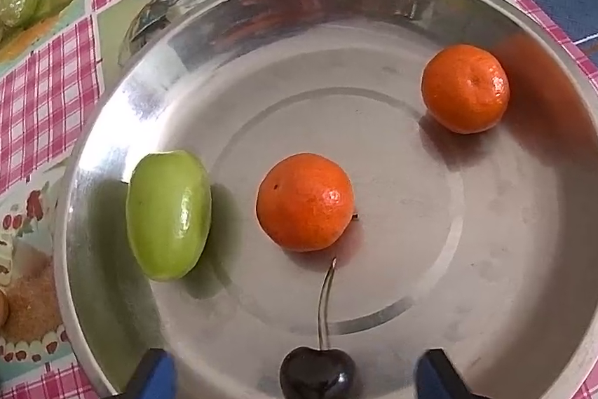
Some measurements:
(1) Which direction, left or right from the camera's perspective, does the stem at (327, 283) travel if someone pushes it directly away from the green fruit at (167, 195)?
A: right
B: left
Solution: A
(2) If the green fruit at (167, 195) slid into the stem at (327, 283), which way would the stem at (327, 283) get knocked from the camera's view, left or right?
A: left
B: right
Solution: B
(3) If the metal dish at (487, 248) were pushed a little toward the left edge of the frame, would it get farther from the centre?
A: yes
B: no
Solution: B
